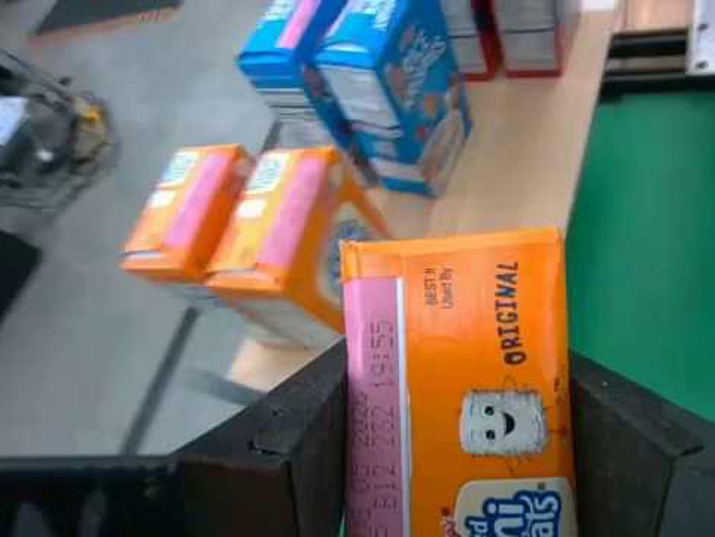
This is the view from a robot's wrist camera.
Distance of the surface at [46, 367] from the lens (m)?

1.923 m

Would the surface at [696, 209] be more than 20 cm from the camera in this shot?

yes

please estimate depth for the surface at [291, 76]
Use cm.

28.0 cm

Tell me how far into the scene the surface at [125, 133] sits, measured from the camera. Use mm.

2483 mm

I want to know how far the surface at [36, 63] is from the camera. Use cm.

329.3 cm

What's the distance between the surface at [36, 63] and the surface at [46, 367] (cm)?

234.7 cm

